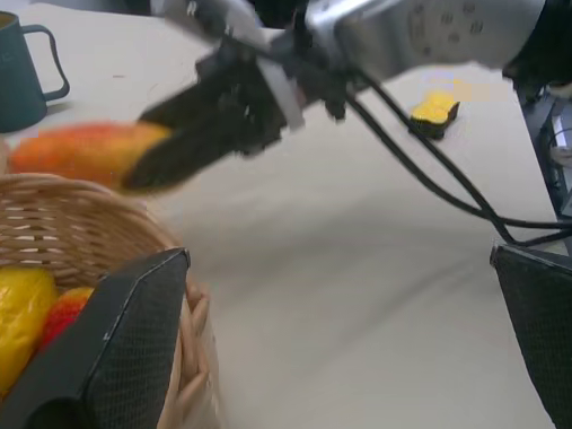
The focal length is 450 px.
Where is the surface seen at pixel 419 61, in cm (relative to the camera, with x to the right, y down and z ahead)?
(7.9, -9.1, 26.5)

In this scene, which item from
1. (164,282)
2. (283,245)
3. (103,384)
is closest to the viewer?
(103,384)

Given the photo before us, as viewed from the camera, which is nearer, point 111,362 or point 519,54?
point 111,362

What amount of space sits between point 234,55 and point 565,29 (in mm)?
179

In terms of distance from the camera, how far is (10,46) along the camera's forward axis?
1.414ft

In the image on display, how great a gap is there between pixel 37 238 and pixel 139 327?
202mm

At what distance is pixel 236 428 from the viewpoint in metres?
0.220

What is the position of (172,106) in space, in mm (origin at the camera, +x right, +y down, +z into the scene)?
(-66, -62, 261)

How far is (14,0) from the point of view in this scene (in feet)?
2.445

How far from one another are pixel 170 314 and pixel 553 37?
0.840ft

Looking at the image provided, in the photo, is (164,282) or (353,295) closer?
(164,282)

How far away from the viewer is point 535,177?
39.3cm

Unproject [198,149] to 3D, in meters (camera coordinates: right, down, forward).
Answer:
(-0.050, -0.037, 0.256)

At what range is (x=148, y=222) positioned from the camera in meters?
0.218

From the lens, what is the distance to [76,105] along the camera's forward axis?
19.86 inches

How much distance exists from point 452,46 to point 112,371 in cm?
25.5

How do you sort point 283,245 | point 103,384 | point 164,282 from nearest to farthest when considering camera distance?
point 103,384
point 164,282
point 283,245

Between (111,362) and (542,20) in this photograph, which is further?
(542,20)

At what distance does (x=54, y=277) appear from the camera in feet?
0.787

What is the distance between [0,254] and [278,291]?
15.9 centimetres

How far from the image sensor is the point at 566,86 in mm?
261

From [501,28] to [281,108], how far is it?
127mm

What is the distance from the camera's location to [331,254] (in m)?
0.311
